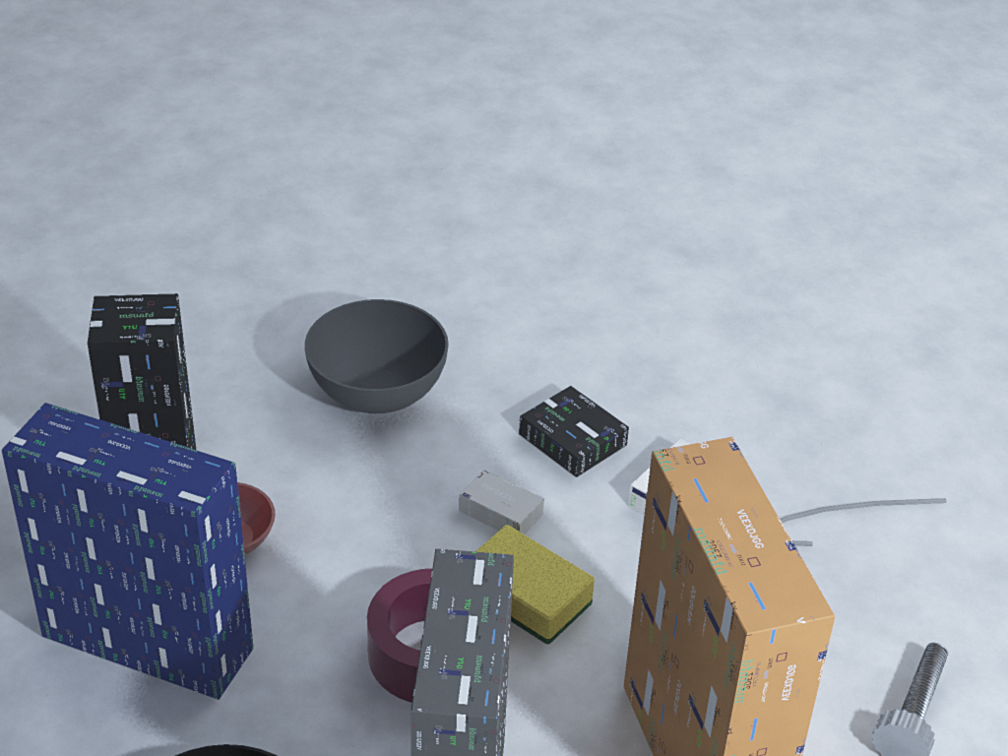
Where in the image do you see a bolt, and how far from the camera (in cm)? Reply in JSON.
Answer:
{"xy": [910, 721], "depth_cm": 138.1}

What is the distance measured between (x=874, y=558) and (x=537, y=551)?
316 millimetres

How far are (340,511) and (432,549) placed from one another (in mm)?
100

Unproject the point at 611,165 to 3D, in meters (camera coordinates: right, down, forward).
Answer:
(0.129, -0.254, 2.058)

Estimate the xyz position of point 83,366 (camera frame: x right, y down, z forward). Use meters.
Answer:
(-0.429, -0.012, 1.750)

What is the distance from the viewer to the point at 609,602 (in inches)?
60.23

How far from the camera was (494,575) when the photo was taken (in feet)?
4.099

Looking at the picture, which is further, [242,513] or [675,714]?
[242,513]

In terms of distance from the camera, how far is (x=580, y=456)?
163.5 centimetres

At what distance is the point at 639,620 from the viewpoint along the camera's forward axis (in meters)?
1.380

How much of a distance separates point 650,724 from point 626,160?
863 mm

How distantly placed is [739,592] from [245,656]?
0.488 metres

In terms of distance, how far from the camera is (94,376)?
150.4 centimetres

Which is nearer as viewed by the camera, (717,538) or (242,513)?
(717,538)

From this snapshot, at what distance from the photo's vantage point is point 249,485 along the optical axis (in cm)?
158.4

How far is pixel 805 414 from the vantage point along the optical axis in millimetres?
1729

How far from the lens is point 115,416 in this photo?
1.536m
